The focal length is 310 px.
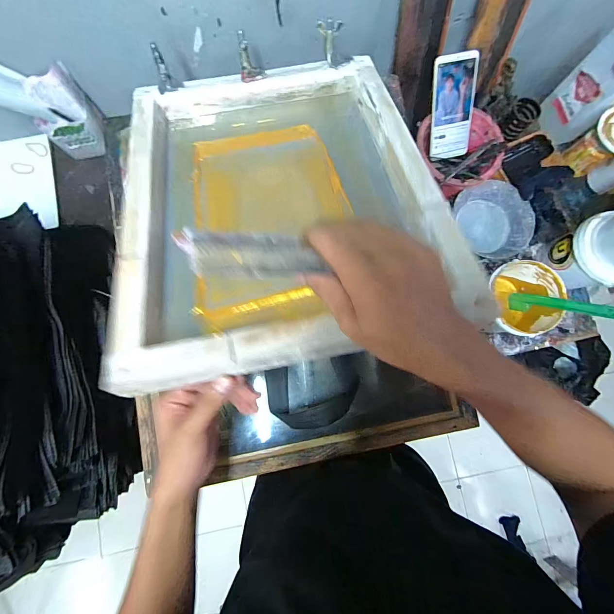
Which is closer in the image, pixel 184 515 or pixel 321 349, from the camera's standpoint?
pixel 321 349

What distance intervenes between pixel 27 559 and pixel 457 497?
56.00 inches

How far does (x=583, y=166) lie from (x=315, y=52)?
0.61m

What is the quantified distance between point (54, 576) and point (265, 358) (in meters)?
1.75

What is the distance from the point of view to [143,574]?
0.30 meters

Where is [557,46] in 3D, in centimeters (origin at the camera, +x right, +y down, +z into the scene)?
(53.9, -55.9, 67.2)

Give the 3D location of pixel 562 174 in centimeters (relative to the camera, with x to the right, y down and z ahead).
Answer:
(52.6, -27.3, 64.5)

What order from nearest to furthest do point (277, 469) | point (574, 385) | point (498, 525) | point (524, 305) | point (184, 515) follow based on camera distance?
point (184, 515) → point (277, 469) → point (524, 305) → point (574, 385) → point (498, 525)

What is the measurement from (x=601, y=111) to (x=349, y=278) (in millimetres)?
750

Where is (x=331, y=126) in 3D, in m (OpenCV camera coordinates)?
(0.036, -0.275, 0.475)

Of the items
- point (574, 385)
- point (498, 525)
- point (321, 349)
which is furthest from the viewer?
point (498, 525)

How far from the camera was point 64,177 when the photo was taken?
66.5 cm

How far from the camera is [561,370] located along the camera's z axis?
1151 mm

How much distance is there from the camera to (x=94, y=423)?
40.9 centimetres

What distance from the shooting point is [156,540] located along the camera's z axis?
305 millimetres

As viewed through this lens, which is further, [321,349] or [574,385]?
[574,385]

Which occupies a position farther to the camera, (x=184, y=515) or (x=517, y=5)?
(x=517, y=5)

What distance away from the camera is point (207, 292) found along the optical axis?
35.2cm

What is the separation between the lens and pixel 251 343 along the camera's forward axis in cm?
28.0

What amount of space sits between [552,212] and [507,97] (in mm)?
243

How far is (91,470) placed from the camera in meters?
0.41

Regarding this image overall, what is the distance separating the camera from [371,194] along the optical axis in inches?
15.95

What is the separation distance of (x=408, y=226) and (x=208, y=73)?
509 mm
